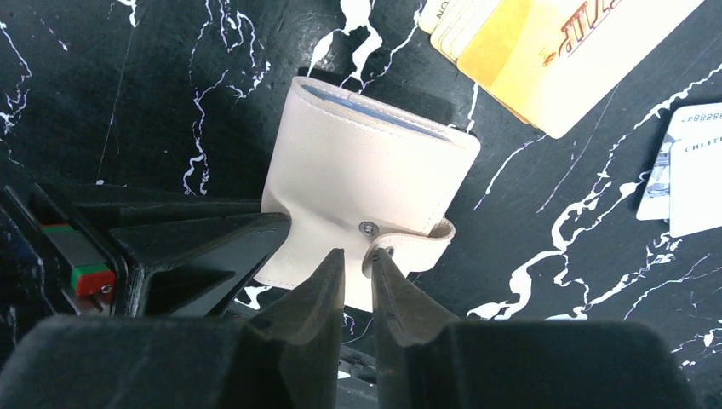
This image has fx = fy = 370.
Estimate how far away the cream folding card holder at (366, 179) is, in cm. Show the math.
Actual span ≈ 8.7 cm
Edges: (267, 175), (455, 231)
Span in pixels = √((455 - 267)² + (231 - 175)²) = 196 px
Distance = focal length × actual span / span in pixels = 370 × 8.7 / 196 = 16.4 cm
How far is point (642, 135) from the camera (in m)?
0.150
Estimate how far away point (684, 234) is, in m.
0.172
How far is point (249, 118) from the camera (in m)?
0.154
